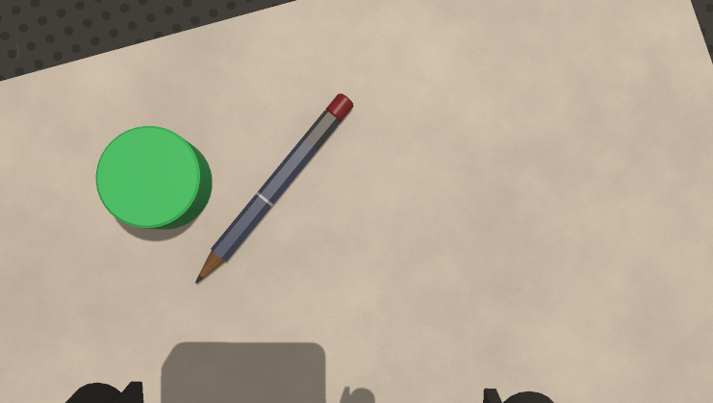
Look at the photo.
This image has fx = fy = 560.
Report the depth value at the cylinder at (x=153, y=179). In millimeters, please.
264 millimeters

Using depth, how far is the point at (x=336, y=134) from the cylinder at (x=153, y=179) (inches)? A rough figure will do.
4 inches

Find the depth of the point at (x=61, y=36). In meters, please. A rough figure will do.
0.30 meters

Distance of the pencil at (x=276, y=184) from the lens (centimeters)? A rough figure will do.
29 centimeters

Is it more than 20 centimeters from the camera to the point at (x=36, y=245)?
Yes

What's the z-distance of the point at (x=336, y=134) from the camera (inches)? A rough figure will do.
12 inches

